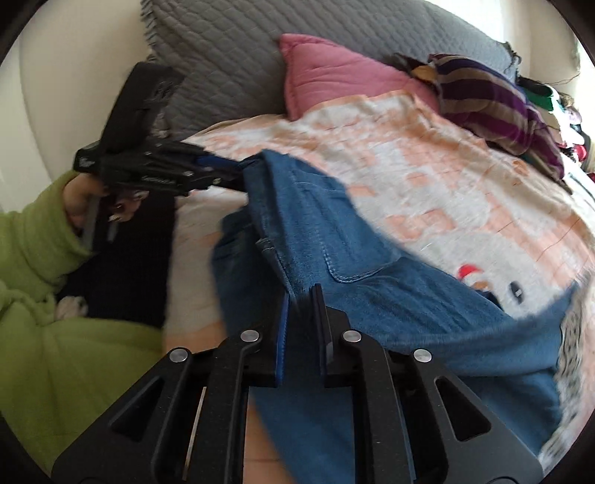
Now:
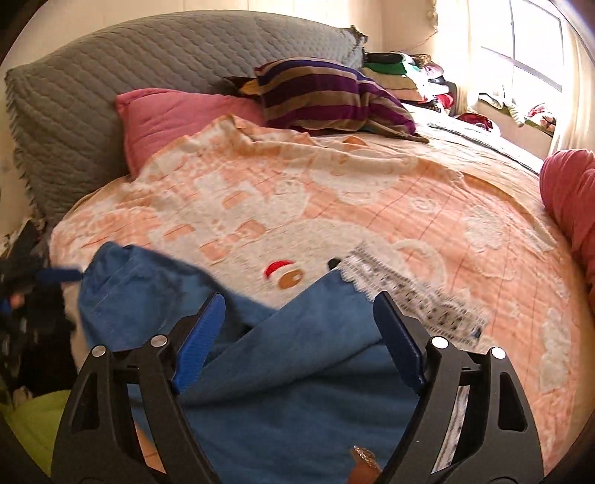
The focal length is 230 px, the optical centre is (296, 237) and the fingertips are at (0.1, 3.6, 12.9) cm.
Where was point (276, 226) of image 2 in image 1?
[463, 226]
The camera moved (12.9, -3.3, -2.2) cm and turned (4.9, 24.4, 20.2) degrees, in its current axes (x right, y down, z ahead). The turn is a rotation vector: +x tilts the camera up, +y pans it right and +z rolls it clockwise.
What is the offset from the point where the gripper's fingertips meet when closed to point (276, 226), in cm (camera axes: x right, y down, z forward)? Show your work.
In image 1: (463, 226)
Lens distortion: too large to triangulate
Estimated depth ≈ 36.4 cm
Right of the camera = (x - centre x) · depth / focal length = (276 - 296) · 36.4 / 230 = -3.2 cm
Down from the camera = (y - centre y) · depth / focal length = (226 - 237) · 36.4 / 230 = -1.7 cm
From the fingertips = (right, down, depth) - fingertips = (-3.2, -1.7, 36.4) - (0.1, 3.6, 12.9) = (-3.3, -5.3, 23.5) cm
Would the fingertips close on that exact spot? no
